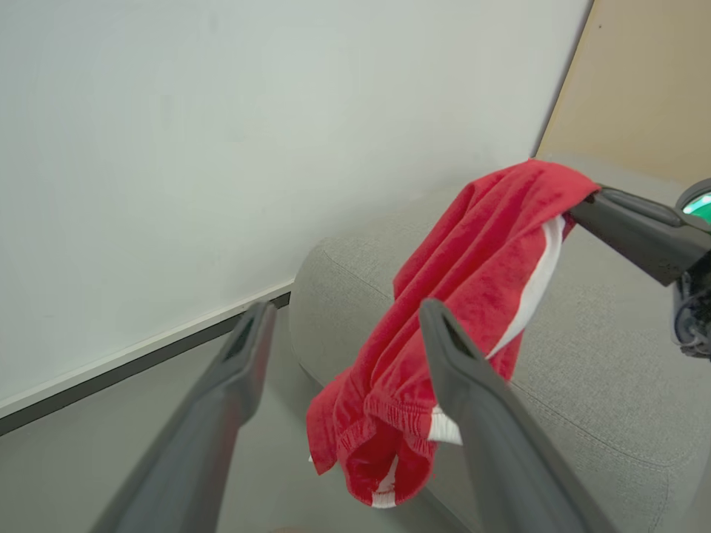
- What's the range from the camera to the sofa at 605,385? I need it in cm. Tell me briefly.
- Roughly 37.3 cm from the viewpoint.
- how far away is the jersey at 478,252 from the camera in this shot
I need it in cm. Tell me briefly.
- About 18.9 cm from the camera.
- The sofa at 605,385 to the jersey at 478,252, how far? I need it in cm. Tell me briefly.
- Estimated: 29.8 cm.
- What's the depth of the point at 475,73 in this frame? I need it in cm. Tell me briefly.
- 102.7 cm from the camera.
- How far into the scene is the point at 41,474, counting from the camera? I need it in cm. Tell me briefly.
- Its depth is about 50.7 cm.
